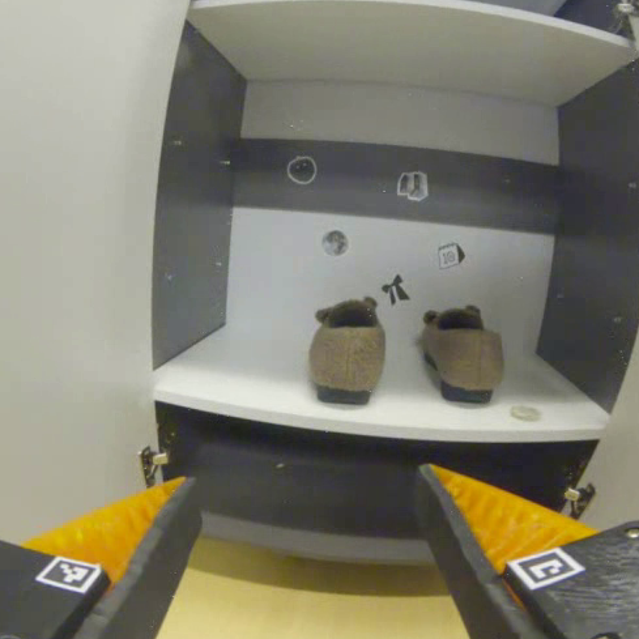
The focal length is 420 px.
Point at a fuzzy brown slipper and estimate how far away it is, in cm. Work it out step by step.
Pixel: (348, 346)
Opposite edges: (310, 348), (383, 352)
Span in pixels = sqrt((383 - 310)**2 + (352 - 348)**2) = 73 px
Real span ~ 7.8 cm
Depth = focal length * real span / span in pixels = 420 * 7.8 / 73 = 44.9 cm
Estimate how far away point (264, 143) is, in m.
0.666
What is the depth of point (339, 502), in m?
0.514
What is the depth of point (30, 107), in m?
0.208
